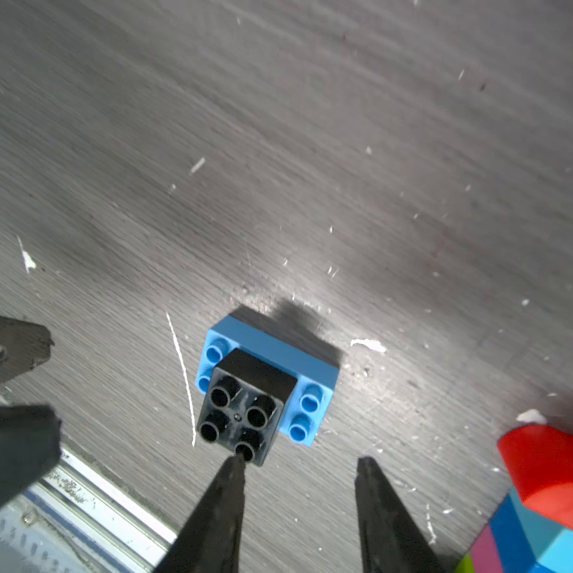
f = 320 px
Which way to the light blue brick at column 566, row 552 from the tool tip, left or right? Hmm, right.
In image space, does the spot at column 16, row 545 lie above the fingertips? No.
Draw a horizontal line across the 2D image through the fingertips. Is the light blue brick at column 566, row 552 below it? Yes.
